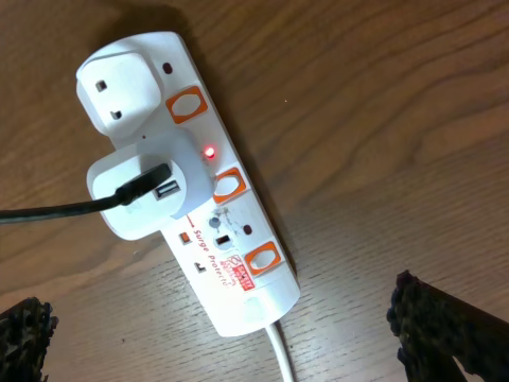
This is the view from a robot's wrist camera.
Operator: To center the white adapter at (141, 90) on the gripper's axis, what sideways and vertical motion is required? (Unit: inches)
Robot: 1.5 left and 1.6 up
Operator: How far must the jaws travel forward to reach the level of the white adapter at (141, 90)? (Unit: inches) Digits only.
Robot: 5.1
